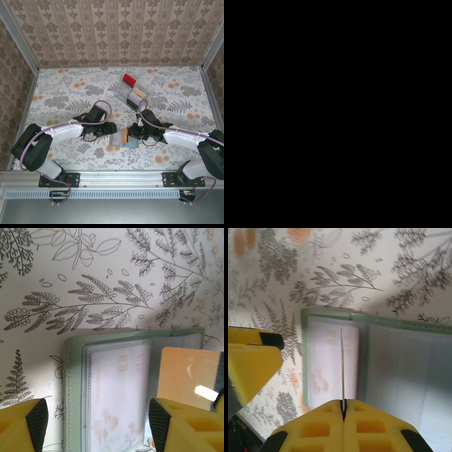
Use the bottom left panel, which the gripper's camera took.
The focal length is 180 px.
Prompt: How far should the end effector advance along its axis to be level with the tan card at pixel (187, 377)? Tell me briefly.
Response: About 3.4 cm.

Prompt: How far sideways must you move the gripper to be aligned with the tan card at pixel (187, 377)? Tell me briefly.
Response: Close to 6.3 cm right.

